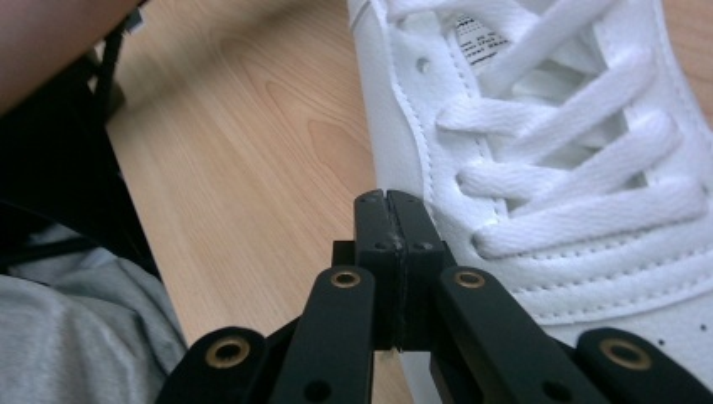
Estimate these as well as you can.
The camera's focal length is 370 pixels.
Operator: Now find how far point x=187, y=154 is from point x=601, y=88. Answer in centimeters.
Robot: ~24.3 centimeters
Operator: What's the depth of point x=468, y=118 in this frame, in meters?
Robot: About 0.111 meters.
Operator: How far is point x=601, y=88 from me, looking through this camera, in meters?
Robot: Depth: 0.103 meters.
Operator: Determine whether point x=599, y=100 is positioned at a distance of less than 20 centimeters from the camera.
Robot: yes
